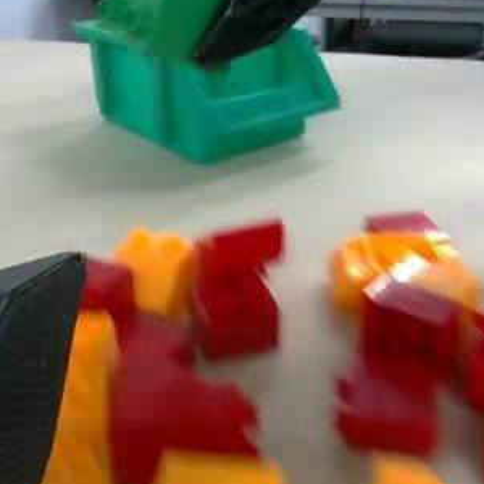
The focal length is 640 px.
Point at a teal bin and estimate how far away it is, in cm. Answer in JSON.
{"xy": [244, 107], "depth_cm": 45.7}
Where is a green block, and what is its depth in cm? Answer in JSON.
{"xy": [162, 2], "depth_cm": 21.5}
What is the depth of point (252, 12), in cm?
22.9
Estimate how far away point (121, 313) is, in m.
0.243
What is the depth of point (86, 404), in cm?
19.0
